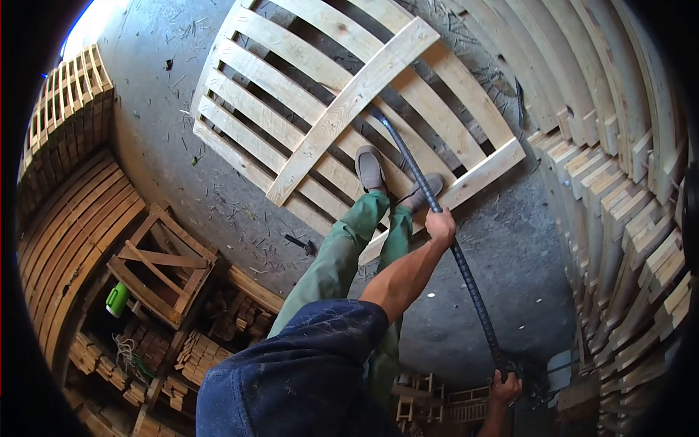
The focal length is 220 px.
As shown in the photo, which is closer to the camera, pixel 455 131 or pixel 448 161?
pixel 455 131

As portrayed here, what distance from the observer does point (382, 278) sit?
1.155 ft

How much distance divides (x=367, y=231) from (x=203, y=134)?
0.957 metres

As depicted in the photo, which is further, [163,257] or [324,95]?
[163,257]

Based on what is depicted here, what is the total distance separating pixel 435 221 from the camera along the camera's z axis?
0.555 meters

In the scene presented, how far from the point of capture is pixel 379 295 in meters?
0.312

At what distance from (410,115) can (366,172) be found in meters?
0.293

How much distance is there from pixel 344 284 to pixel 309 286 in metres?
0.085

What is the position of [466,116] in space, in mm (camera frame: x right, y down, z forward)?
(416, -401, 735)

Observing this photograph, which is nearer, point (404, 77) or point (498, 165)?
point (404, 77)

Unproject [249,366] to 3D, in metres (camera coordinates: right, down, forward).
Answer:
(-0.079, 0.106, 0.121)

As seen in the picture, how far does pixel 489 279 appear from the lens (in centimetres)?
132.0

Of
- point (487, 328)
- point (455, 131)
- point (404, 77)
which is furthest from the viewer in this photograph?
point (455, 131)

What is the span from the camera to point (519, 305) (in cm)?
152.5

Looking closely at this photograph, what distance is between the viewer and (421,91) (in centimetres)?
65.1

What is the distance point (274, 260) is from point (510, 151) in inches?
64.56

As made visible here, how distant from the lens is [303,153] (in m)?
0.846

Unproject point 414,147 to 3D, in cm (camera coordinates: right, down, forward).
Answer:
(20.4, -26.6, 77.9)

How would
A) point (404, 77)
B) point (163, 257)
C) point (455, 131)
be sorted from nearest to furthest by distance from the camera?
1. point (404, 77)
2. point (455, 131)
3. point (163, 257)

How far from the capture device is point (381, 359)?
0.433 metres

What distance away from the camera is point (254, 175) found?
98.3 cm

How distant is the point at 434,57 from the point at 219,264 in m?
2.117

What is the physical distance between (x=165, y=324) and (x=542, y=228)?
9.089ft
